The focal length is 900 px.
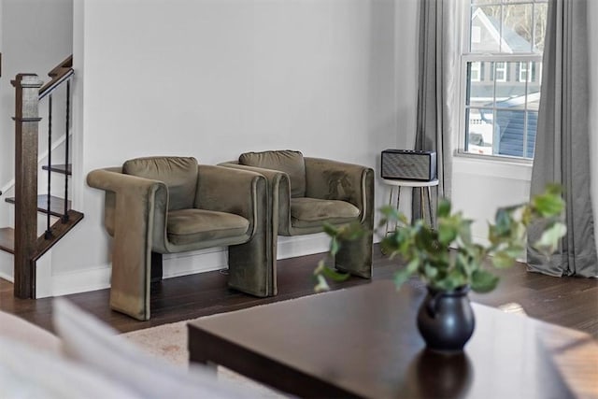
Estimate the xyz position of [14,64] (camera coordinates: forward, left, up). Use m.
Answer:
(6.25, 1.98, 0.94)

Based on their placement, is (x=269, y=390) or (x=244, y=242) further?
(x=244, y=242)

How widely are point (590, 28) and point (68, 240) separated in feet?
11.4

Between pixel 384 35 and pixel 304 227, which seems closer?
pixel 304 227

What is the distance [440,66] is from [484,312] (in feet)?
12.0

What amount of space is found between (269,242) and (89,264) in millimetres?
1076

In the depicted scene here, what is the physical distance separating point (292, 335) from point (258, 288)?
2335 millimetres

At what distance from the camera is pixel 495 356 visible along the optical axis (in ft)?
8.73

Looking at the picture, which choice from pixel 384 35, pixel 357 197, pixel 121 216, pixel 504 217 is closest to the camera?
pixel 504 217

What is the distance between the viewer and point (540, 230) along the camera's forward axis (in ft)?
19.6

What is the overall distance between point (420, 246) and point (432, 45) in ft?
14.5

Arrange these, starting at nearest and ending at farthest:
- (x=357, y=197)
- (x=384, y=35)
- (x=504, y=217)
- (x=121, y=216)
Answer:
1. (x=504, y=217)
2. (x=121, y=216)
3. (x=357, y=197)
4. (x=384, y=35)

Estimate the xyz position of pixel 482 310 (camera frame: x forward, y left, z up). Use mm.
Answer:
(3199, -654, -396)

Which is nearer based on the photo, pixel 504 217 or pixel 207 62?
pixel 504 217

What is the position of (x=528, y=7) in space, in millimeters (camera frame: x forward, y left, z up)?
(6234, -1593, 1330)

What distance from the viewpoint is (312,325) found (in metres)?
2.93

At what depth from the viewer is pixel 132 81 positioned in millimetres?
5332

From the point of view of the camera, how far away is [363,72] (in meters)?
6.61

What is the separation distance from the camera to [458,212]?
2.36 metres

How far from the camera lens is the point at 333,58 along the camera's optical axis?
21.0 ft

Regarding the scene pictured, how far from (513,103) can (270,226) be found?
226 cm

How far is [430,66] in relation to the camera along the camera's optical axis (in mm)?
6617

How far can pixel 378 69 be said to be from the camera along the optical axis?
22.0ft
